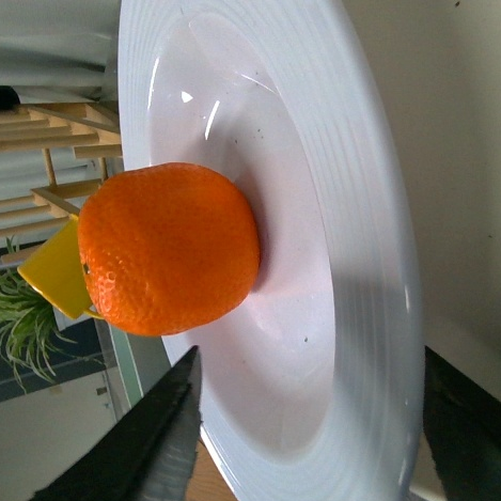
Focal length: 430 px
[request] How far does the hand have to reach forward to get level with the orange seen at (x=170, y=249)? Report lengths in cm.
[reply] 4.8 cm
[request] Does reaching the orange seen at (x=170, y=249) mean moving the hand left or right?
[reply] left
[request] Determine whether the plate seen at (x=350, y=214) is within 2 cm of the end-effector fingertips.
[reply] no
